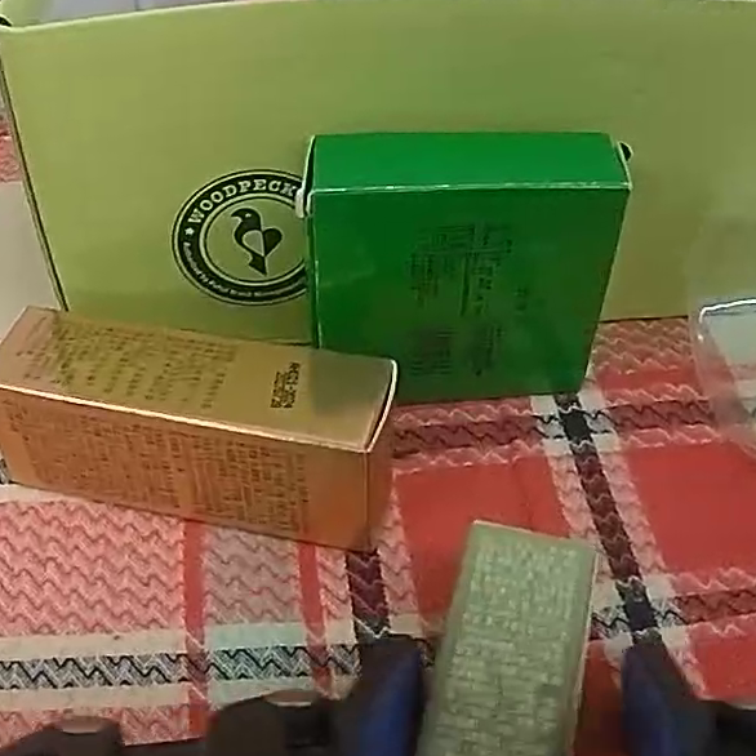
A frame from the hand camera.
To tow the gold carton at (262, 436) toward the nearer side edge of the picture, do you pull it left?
Yes.
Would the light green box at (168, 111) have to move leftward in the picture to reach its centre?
No.
